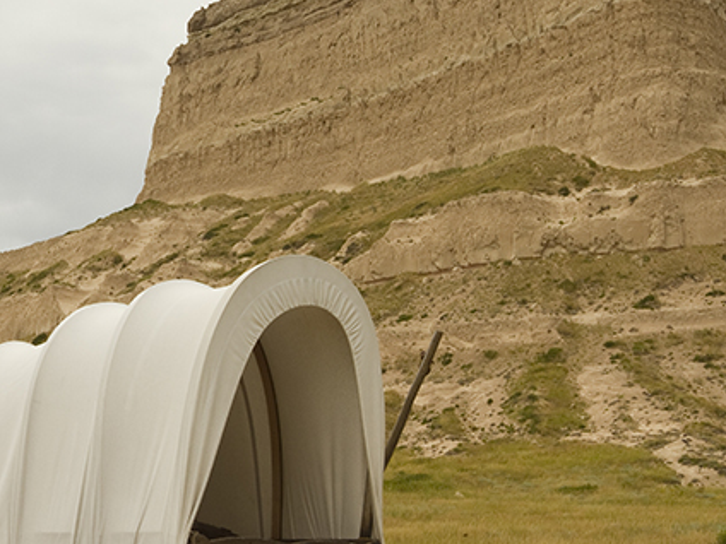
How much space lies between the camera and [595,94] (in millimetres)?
68675

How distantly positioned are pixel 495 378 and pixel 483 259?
978 cm

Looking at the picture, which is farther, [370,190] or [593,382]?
[370,190]

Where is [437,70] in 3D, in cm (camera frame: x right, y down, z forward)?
(476, -1310, 7987)

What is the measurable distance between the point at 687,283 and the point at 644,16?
22257mm

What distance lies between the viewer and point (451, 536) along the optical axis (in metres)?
22.6

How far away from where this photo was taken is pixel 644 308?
5080 cm

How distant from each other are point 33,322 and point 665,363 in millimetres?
38393

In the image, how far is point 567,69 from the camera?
233 ft

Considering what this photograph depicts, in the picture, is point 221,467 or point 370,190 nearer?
point 221,467

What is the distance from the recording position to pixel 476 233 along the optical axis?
191ft

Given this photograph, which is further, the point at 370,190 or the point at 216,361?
the point at 370,190

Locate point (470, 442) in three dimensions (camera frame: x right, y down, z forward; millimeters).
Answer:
(3932, 6341, 44876)

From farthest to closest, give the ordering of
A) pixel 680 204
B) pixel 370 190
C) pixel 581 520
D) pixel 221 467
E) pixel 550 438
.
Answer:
pixel 370 190 → pixel 680 204 → pixel 550 438 → pixel 581 520 → pixel 221 467

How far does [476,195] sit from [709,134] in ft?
43.5

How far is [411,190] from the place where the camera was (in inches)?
2839

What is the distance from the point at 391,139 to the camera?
263 feet

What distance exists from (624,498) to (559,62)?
44.7 m

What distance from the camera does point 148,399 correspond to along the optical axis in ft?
19.7

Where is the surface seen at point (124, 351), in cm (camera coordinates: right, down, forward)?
(-124, 41, 615)

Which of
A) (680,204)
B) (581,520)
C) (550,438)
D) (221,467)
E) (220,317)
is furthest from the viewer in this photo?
(680,204)

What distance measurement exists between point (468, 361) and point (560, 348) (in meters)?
3.89

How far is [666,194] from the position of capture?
55597 mm
